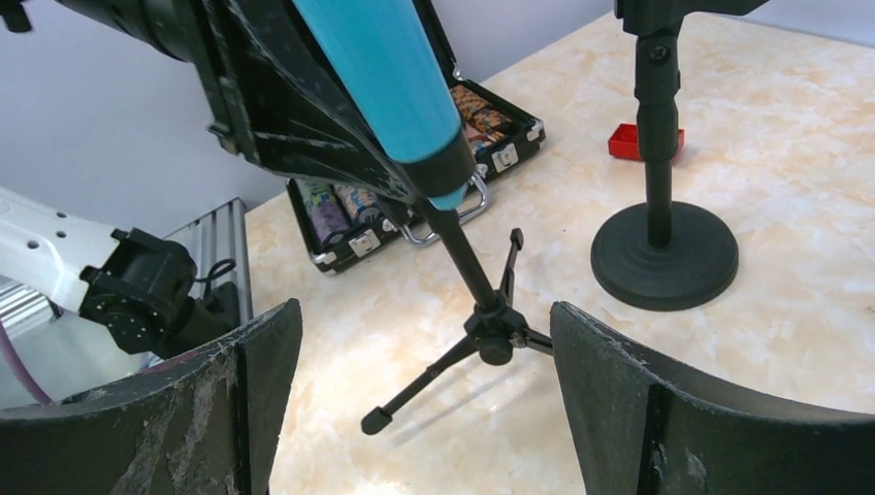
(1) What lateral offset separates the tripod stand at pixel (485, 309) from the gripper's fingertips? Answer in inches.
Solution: right by 1.4
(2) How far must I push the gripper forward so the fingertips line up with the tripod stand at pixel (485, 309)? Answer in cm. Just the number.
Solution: 7.8
